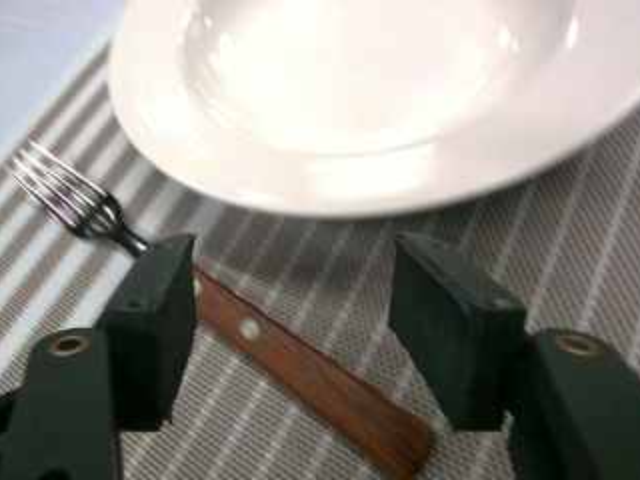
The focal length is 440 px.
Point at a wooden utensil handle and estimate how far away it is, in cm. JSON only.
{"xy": [389, 433], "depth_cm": 12.2}
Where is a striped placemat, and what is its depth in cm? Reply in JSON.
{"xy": [573, 235], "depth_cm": 14.0}
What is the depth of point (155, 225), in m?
0.185
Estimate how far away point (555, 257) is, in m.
0.139
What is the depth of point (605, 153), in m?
0.151
